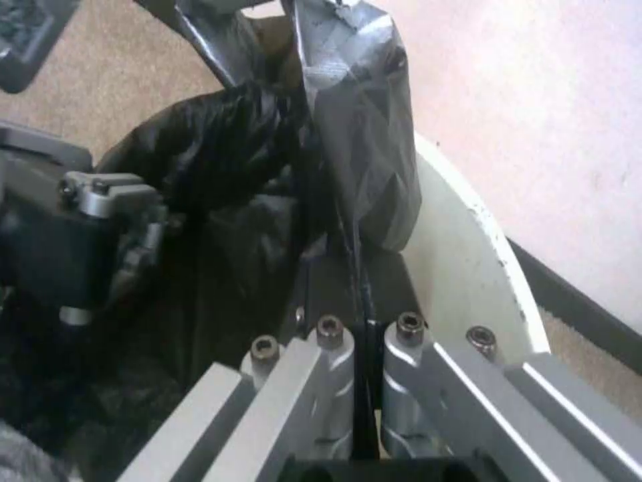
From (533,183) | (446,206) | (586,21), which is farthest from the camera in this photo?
(533,183)

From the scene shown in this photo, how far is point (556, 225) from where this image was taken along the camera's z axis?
0.47 metres

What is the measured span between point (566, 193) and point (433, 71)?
22.2 cm

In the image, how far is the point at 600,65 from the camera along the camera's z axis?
343 mm

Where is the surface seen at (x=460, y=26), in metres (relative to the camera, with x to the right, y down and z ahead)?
(0.164, -0.191, 0.383)

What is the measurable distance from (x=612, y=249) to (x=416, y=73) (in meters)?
0.34

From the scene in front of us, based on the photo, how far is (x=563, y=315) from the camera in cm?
56.0

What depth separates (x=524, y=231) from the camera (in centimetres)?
50.6

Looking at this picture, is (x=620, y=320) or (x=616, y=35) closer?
(x=616, y=35)

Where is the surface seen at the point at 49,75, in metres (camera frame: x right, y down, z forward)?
(-0.415, -0.189, 0.489)

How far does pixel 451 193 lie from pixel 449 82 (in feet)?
0.81

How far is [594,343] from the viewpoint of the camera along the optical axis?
0.56 m

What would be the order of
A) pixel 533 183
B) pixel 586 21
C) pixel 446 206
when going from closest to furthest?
pixel 446 206 → pixel 586 21 → pixel 533 183

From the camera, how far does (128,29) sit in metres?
0.56

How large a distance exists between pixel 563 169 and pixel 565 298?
0.20 m

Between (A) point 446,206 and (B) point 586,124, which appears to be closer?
(A) point 446,206

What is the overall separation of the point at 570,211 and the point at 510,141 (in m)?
0.12

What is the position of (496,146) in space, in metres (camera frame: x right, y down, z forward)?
(0.242, -0.098, 0.448)

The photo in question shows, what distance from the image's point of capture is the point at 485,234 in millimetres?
226

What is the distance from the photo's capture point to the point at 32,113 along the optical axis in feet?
1.51

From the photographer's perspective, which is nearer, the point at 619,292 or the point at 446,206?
the point at 446,206

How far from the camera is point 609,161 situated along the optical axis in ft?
1.28

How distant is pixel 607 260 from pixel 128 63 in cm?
78.0
